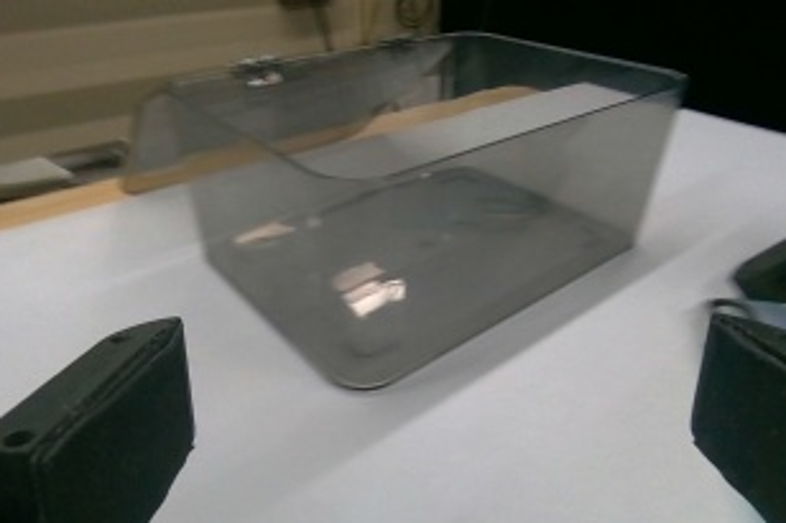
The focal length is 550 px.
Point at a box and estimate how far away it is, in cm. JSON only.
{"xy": [417, 172], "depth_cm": 18.5}
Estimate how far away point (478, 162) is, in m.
0.203
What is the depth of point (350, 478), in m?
0.201
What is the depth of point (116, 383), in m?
0.071
